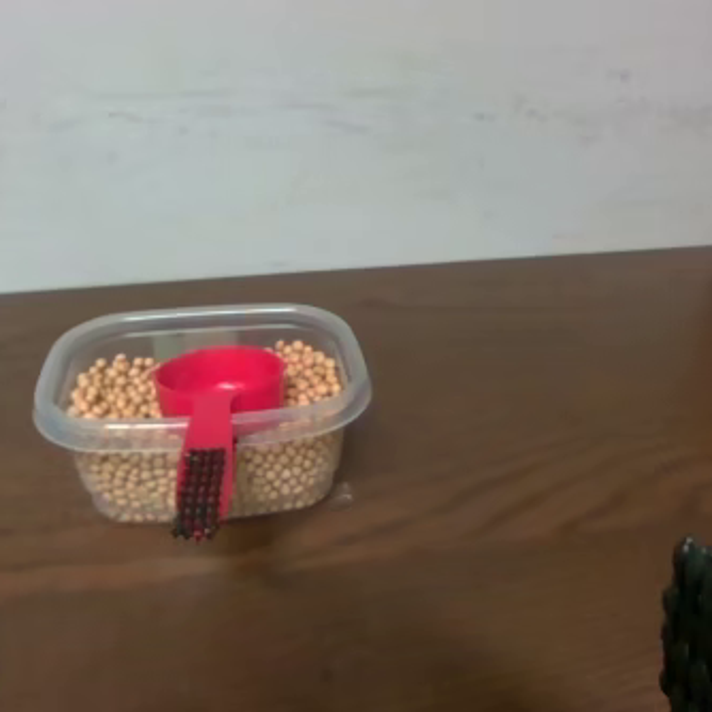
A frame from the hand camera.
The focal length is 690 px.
[INFO] the red scoop seen at (x=231, y=371) along-axis offset from the fingertips: 10.3 inches
